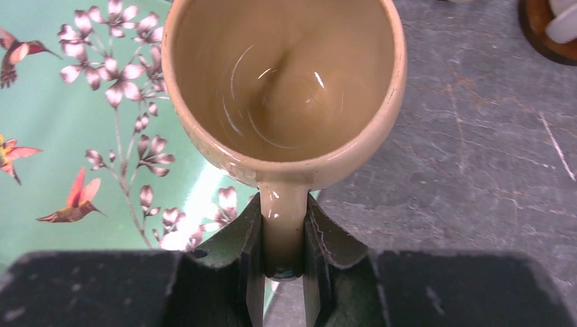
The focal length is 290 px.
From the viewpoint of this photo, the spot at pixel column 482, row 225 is 0.272 meters away.
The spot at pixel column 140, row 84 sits 0.287 meters from the camera.
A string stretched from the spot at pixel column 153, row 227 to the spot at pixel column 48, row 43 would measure 0.215 meters.
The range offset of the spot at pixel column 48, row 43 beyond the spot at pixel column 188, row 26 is 0.185 meters.
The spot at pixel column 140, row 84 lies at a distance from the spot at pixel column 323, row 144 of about 0.223 meters.
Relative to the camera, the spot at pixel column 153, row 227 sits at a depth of 0.279 meters.
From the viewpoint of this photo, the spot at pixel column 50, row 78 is 0.292 meters away.
